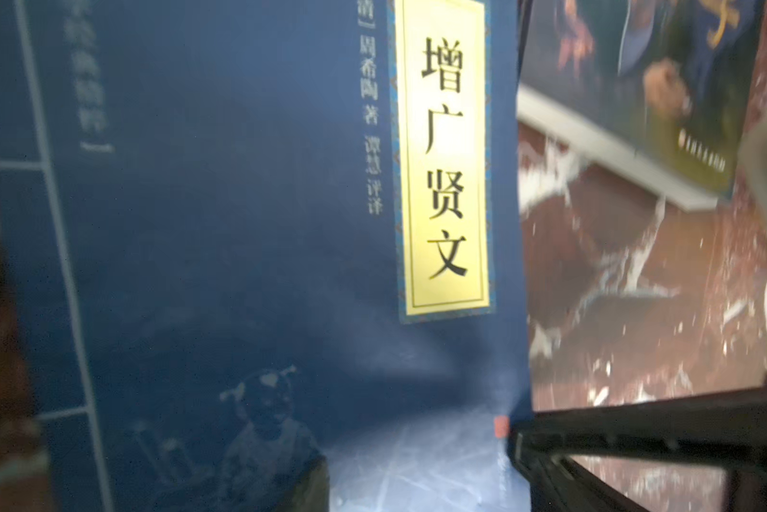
Up or down in the image to point at the dark portrait book @ (x=636, y=80)? Tell me briefly. Nudge it up.
How far laterally do the gripper fingers have to travel to be aligned with the dark portrait book @ (x=636, y=80)? Tell me briefly. Something like 8.8 centimeters right.
Tell me the along-axis distance from the gripper's tips to the dark portrait book @ (x=636, y=80). Tell me briefly. Approx. 9.6 centimeters.
